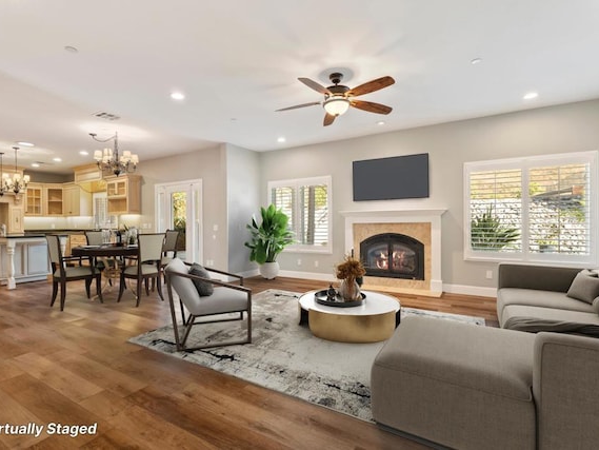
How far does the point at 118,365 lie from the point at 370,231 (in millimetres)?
4590

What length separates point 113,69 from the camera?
10.9 feet

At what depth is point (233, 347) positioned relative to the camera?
3.02 m

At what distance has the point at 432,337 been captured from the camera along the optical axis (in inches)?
79.9

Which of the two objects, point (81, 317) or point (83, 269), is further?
point (83, 269)

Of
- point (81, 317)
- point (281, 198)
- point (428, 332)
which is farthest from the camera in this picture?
point (281, 198)

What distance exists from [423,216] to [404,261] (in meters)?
0.90

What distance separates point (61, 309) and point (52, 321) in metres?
0.54

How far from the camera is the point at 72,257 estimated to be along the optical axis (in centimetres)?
482

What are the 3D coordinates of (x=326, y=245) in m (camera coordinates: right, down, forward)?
(0.58, 0.42, 6.53)

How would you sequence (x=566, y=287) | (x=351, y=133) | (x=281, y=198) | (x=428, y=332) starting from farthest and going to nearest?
(x=281, y=198), (x=351, y=133), (x=566, y=287), (x=428, y=332)

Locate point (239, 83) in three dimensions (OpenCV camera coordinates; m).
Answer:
(-0.73, -1.71, 3.73)

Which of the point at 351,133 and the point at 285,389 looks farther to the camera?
the point at 351,133

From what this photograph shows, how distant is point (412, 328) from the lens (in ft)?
7.24

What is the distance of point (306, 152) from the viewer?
6.79 metres

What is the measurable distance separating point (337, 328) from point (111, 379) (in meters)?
2.00

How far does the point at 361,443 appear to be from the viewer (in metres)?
1.74

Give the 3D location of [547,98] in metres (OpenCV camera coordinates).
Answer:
(3.46, -1.76, 4.28)

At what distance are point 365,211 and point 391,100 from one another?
7.27 ft

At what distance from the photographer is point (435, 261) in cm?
536

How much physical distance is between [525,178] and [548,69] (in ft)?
5.93

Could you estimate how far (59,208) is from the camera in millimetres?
9520

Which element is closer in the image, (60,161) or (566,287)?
(566,287)
